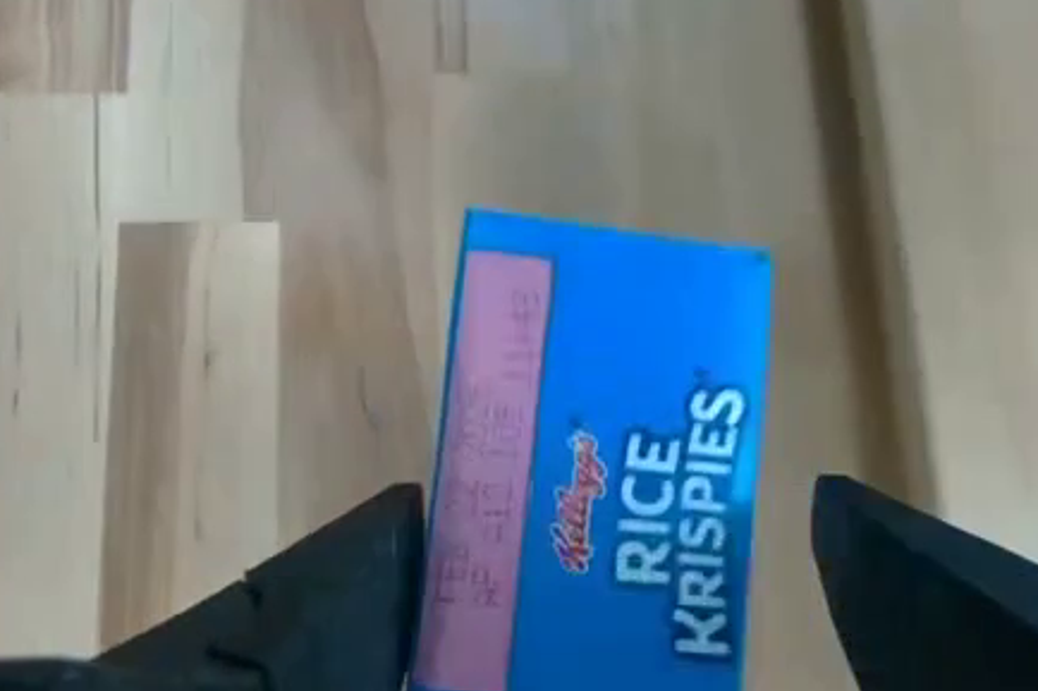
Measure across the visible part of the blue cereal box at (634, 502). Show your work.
True size ≈ 4.1 cm
Opposite edges: (434, 487), (751, 512)
Size in pixels = sqrt((751 - 434)^2 + (512 - 487)^2) = 318 px
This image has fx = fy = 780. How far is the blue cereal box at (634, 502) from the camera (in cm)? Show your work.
Depth = focal length * true size / size in pixels = 780 * 4.1 / 318 = 10.1 cm
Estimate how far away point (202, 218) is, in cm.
22.1
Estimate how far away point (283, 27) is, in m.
0.235
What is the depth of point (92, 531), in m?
0.201
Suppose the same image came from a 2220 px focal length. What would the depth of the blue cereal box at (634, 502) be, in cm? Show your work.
Depth = focal length * true size / size in pixels = 2220 * 4.1 / 318 = 28.6 cm
